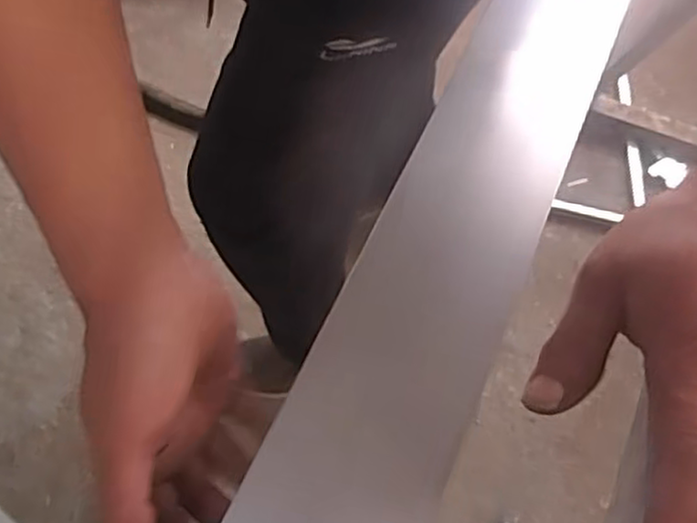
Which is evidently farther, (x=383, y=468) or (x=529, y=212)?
(x=529, y=212)

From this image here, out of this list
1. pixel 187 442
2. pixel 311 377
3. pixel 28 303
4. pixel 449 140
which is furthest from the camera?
pixel 28 303

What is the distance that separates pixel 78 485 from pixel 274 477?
3.102 ft

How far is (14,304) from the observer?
129.2 cm

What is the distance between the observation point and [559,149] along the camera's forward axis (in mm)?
403

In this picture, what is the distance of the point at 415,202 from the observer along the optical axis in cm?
37.8

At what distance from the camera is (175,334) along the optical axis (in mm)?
304

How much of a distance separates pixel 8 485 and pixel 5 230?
2.008ft

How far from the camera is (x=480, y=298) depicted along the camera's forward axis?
343 millimetres

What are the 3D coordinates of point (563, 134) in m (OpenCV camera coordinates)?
(0.119, -0.070, 0.407)

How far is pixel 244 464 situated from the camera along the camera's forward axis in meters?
0.361

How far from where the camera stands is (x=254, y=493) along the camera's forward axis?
28.3cm

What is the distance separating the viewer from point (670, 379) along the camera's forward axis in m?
0.263

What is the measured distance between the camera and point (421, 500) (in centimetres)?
28.2

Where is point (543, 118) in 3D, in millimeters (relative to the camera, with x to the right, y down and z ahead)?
(111, -81, 416)

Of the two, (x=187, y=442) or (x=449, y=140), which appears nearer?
(x=187, y=442)

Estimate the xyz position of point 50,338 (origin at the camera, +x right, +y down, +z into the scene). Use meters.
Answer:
(-0.572, 0.147, 1.261)

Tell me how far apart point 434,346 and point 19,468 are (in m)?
1.005

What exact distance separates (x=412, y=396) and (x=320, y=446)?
0.155 ft

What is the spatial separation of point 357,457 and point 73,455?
97.7 centimetres

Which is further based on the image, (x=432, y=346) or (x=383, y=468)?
(x=432, y=346)

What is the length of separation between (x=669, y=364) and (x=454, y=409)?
86 millimetres

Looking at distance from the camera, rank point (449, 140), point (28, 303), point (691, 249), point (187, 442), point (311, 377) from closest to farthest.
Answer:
point (691, 249) → point (311, 377) → point (187, 442) → point (449, 140) → point (28, 303)
